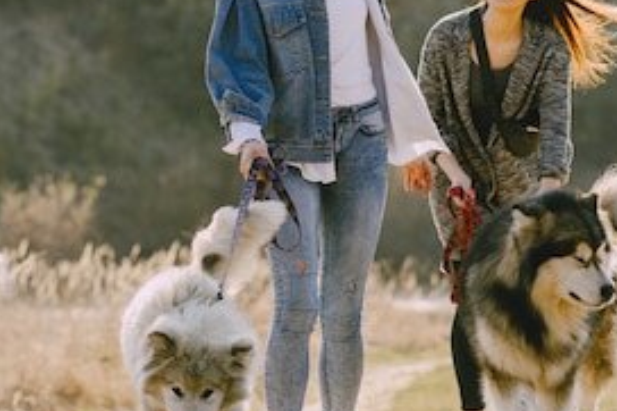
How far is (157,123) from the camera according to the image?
109ft

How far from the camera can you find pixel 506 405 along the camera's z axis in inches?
246

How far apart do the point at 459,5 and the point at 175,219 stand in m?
10.1

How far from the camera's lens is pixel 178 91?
33333 mm

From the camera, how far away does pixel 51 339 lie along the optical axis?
1280 centimetres

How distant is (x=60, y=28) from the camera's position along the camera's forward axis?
3496 cm

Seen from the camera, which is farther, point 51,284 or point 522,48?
point 51,284

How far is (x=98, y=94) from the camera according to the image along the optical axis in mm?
33354

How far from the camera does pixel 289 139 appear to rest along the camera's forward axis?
18.8ft

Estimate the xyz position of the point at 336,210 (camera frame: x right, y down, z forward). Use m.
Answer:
(0.11, 0.02, 5.92)

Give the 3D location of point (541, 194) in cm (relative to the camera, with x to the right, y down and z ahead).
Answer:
(95, -5, 615)

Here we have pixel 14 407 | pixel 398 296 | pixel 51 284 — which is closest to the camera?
pixel 14 407

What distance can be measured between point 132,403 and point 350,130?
22.9ft

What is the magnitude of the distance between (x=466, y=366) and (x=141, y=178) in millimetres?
24657

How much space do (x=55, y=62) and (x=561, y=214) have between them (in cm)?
2833

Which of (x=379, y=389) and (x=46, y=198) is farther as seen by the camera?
(x=46, y=198)

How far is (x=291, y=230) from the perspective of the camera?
568 cm

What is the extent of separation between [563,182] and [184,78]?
27073 millimetres

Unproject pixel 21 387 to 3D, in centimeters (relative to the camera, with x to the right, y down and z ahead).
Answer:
(-224, 142, 1147)

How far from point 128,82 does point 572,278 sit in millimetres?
28793

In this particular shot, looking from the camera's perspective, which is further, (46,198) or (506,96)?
(46,198)

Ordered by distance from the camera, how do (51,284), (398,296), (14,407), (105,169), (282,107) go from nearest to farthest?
(282,107), (14,407), (51,284), (398,296), (105,169)

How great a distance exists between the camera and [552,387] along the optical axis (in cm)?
630
